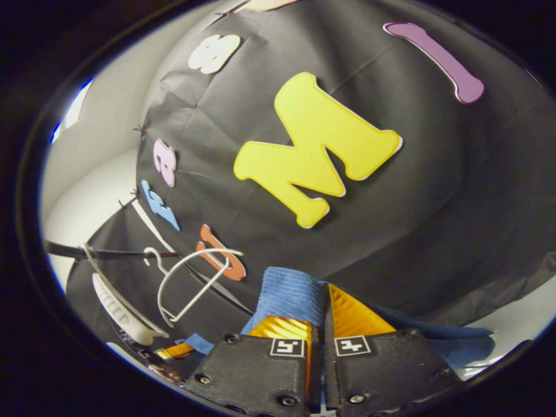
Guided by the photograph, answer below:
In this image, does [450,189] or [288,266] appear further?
[288,266]

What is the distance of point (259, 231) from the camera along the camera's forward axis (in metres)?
0.585

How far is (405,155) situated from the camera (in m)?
0.290

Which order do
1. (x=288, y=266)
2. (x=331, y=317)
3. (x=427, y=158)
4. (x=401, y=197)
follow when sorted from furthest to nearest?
(x=288, y=266)
(x=401, y=197)
(x=427, y=158)
(x=331, y=317)

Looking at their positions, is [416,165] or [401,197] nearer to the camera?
[416,165]

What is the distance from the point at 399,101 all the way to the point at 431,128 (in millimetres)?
89

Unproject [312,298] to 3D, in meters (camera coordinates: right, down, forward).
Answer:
(0.021, 0.070, 0.110)

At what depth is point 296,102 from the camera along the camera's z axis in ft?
1.113

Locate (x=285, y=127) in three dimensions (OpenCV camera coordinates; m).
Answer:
(0.008, -0.207, 0.380)

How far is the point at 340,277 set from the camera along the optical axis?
1.704 feet

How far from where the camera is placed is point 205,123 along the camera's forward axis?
1.641ft

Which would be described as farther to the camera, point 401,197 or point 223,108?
point 223,108

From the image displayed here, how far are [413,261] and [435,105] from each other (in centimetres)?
45.6

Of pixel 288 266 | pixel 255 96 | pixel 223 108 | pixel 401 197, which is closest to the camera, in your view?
pixel 401 197

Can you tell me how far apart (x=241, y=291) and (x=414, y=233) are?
84.0cm

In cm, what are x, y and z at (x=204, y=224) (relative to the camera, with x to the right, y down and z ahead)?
(-30.7, 7.1, 72.2)

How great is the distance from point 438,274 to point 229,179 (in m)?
0.737

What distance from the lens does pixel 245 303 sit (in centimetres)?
91.6

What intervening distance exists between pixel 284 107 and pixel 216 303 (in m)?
1.005

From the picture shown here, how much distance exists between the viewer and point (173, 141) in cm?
61.4

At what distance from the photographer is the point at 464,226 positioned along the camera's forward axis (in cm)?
28.2

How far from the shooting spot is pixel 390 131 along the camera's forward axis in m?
0.280

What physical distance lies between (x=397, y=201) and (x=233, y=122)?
47.7 centimetres
